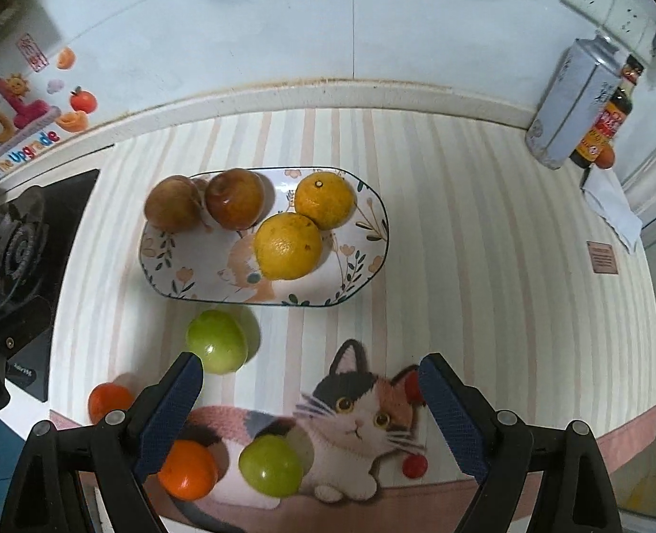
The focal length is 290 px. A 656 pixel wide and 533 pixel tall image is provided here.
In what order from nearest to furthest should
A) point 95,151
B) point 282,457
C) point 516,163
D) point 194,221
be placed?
point 282,457, point 194,221, point 516,163, point 95,151

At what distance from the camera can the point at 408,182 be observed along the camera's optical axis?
34.5cm

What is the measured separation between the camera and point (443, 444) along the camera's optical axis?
0.784ft

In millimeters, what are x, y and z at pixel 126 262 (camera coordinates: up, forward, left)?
(8, 322, 263)

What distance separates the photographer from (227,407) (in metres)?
0.260

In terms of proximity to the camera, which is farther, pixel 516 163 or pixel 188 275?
pixel 516 163

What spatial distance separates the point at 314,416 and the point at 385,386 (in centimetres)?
7.4

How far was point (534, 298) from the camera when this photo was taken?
28.6cm

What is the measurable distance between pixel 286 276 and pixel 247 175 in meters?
0.112

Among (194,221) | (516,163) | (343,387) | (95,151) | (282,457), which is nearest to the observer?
(282,457)

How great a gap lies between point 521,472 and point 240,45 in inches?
17.81

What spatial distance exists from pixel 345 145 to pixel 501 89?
0.273 meters

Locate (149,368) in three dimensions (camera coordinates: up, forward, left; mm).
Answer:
(-114, 274, 201)

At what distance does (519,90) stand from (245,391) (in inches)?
21.95

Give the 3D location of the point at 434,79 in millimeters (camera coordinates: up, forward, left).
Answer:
(271, 344, -159)

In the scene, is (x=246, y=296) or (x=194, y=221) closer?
(x=246, y=296)

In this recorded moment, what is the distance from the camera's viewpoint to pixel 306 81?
0.363 m

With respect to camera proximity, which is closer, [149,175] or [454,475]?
[454,475]

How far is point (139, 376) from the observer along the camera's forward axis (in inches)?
10.64

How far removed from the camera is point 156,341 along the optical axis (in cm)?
28.5

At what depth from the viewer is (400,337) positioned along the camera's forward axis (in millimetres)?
280

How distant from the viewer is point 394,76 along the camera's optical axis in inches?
13.74

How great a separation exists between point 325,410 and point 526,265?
285 mm
